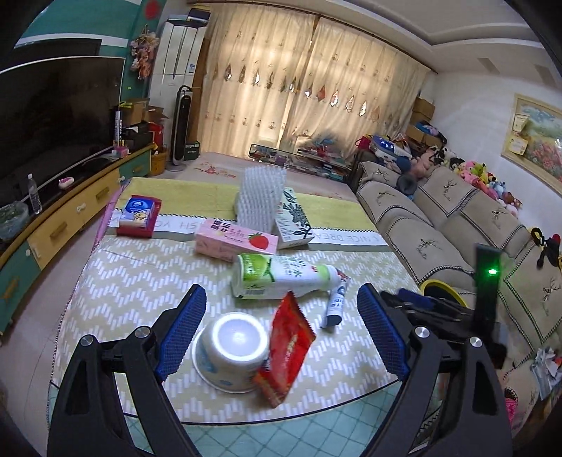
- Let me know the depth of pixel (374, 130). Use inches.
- 99.3 inches, roughly.
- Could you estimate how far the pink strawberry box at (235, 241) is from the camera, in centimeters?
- About 31.3 centimeters from the camera.
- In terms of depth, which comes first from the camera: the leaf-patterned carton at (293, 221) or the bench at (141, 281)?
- The bench is nearer the lens.
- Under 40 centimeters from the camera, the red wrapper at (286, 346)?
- yes
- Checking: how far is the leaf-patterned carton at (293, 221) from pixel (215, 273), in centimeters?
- Best guess: 16.9 centimeters.
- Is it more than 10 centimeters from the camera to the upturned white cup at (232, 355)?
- yes
